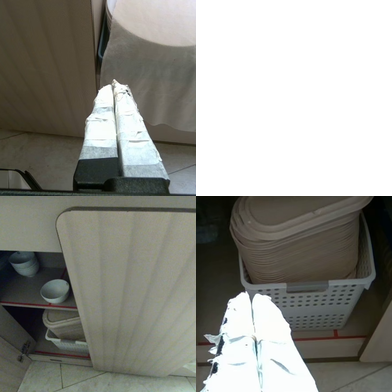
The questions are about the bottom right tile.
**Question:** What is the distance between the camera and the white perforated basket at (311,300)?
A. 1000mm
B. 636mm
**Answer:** B.

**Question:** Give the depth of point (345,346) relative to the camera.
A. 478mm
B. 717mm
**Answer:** B.

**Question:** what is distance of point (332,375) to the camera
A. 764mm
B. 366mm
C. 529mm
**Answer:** A.

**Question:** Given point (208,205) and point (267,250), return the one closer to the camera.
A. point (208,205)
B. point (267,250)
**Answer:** B.

